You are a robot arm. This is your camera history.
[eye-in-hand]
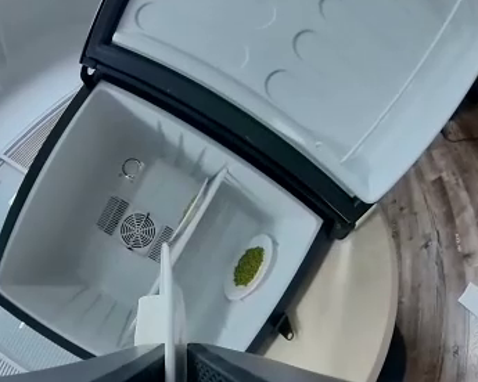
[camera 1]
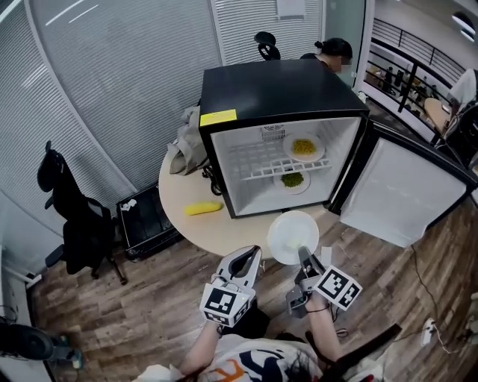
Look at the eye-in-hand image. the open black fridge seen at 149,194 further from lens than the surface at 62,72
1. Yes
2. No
2.
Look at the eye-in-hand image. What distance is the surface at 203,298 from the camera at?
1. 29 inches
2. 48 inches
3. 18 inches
3.
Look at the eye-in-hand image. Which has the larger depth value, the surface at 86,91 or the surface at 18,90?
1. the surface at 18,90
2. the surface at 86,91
1.
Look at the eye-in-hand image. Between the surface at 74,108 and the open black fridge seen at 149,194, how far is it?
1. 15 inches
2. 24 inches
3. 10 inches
3.
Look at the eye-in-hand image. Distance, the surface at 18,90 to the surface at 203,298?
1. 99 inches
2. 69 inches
1.
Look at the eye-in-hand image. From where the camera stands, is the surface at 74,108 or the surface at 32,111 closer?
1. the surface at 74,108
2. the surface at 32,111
1.
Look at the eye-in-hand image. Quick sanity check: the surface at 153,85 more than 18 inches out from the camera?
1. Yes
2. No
2.
